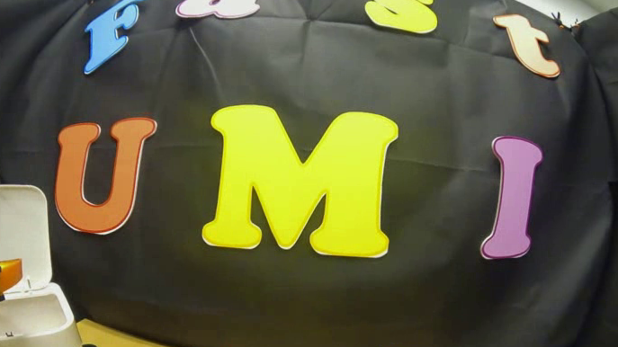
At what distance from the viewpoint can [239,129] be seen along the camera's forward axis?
0.605 metres

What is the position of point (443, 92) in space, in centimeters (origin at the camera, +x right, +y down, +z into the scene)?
(31.3, -23.4, 60.9)

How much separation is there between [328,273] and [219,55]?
64.9cm

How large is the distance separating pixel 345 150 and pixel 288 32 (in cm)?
39.3

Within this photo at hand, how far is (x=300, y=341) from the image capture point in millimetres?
557

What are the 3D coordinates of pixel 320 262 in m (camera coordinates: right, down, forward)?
(0.024, 0.205, 0.555)

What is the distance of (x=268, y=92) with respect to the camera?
0.624 metres

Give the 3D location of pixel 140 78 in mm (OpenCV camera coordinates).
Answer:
(-456, -328, 668)

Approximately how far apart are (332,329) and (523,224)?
1.777ft

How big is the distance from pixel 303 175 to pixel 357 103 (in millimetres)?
216

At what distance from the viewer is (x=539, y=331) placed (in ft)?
1.657

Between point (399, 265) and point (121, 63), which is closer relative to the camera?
point (399, 265)

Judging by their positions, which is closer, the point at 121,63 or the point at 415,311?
the point at 415,311

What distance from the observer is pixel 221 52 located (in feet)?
2.152

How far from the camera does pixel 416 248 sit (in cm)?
54.9

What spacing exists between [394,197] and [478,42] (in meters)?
0.595

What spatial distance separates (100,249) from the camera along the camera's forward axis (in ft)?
1.914

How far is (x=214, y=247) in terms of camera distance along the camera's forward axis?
0.570 m

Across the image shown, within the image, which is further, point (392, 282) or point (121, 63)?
point (121, 63)

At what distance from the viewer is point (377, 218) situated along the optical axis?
561 mm

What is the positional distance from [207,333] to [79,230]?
479mm
